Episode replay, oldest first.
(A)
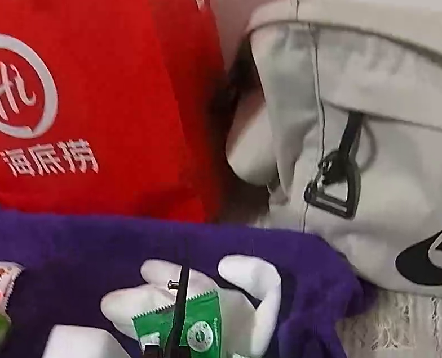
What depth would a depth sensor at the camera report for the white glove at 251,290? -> 0.206 m
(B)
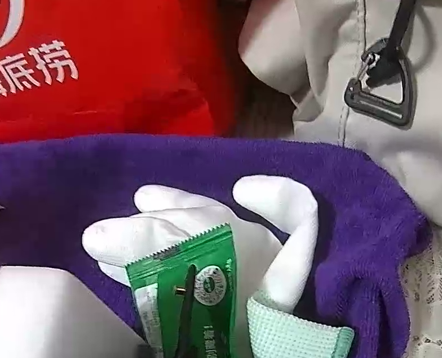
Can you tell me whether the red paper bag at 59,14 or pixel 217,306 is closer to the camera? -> Pixel 217,306
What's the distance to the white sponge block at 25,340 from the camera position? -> 0.071 m
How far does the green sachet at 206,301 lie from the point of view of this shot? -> 0.124 m
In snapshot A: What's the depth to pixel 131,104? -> 0.200 m
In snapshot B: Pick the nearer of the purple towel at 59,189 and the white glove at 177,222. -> The white glove
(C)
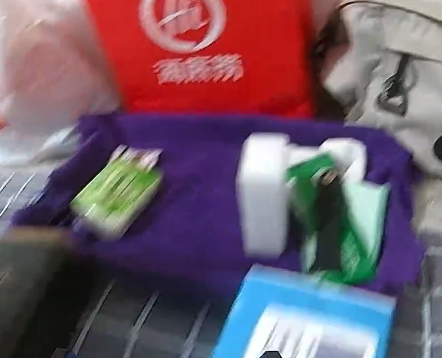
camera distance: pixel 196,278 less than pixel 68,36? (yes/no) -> Yes
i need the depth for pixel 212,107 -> 0.392 m
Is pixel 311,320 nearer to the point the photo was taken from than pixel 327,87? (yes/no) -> Yes
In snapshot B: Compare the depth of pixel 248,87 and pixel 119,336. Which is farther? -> Pixel 248,87
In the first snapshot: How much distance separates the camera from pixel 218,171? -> 0.266 m
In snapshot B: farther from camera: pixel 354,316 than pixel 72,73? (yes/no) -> No
